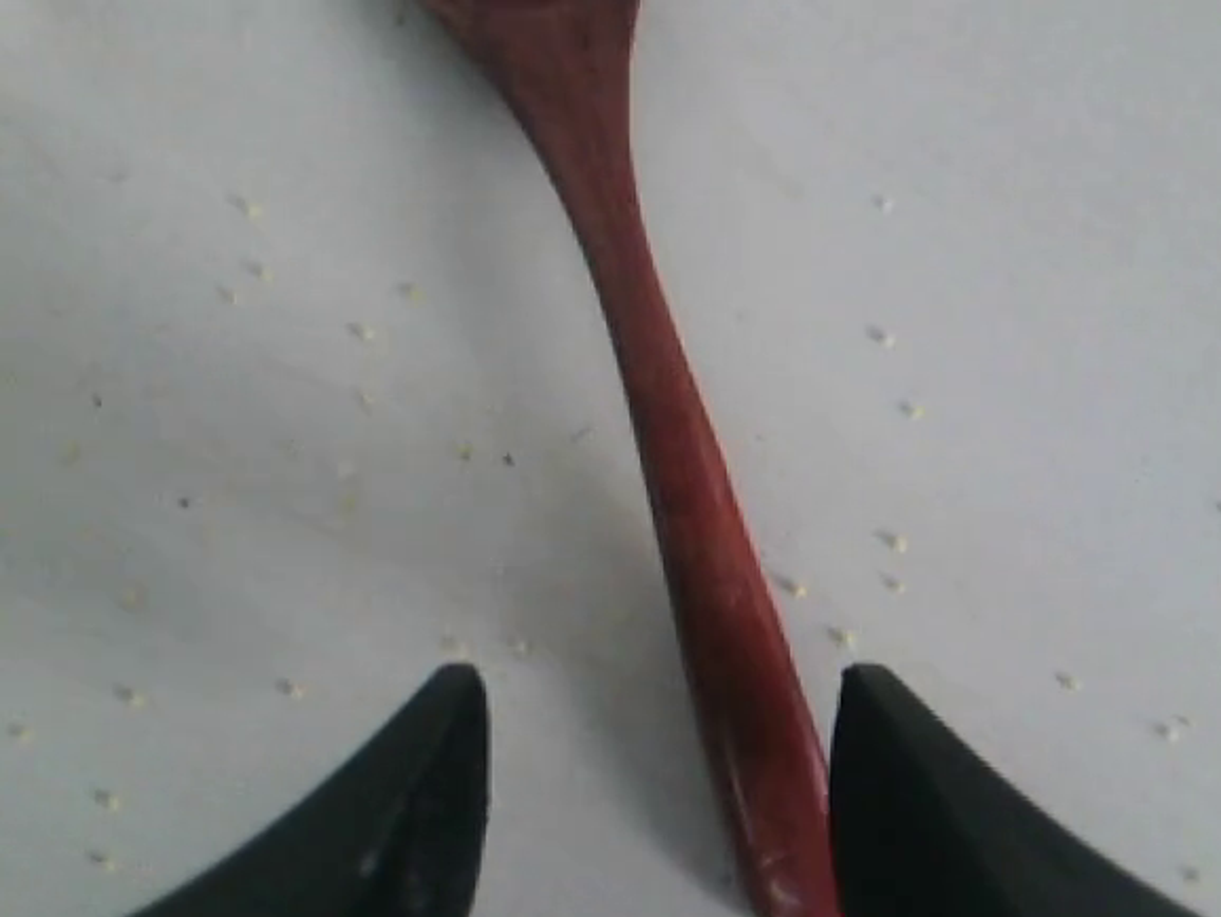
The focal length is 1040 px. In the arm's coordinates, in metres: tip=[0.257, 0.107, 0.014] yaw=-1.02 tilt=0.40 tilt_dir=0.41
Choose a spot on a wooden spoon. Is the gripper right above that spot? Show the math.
Wooden spoon: pixel (556, 53)
Going straight down, the gripper lands at: (652, 697)
Gap right in the picture ≈ -0.016 m
Gap up in the picture ≈ 0.091 m
Picture right, in the arm's axes = (cos(yaw), sin(yaw)) = (cos(-1.02), sin(-1.02)) = (0.523, -0.852)
Picture up, in the arm's axes = (-sin(yaw), cos(yaw)) = (0.852, 0.523)
Move = gap right × picture right + gap up × picture up = -0.016 × (0.523, -0.852) + 0.091 × (0.852, 0.523) = (0.069, 0.061) m
New position = tip + move = (0.257, 0.107) + (0.069, 0.061) = (0.326, 0.168) m
Distance to move = √(0.069² + 0.061²) = 0.092 m
Lined up (within 0.02 m)? 0.092 ≥ 0.02, so no
